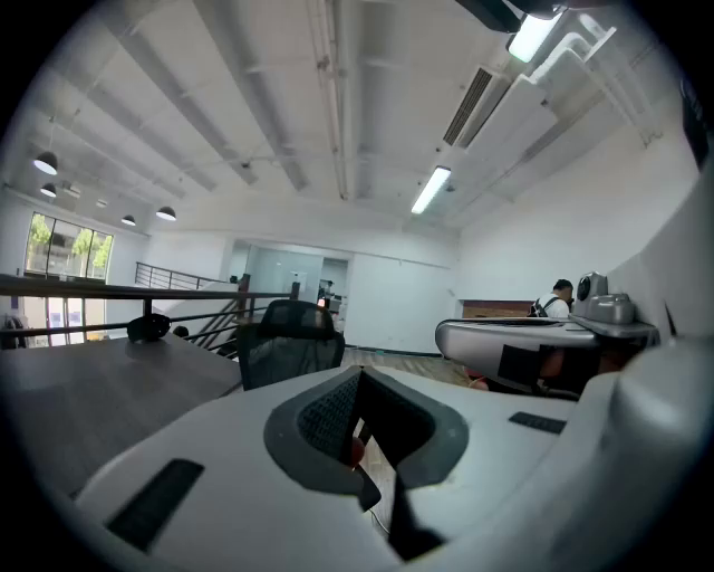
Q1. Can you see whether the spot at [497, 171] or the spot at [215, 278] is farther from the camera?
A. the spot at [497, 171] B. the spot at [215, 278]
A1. B

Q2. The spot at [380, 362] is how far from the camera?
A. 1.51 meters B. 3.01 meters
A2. B

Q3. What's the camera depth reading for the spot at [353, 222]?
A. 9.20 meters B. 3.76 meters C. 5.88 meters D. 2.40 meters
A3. B

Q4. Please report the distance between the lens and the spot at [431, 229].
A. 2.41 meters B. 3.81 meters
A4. B

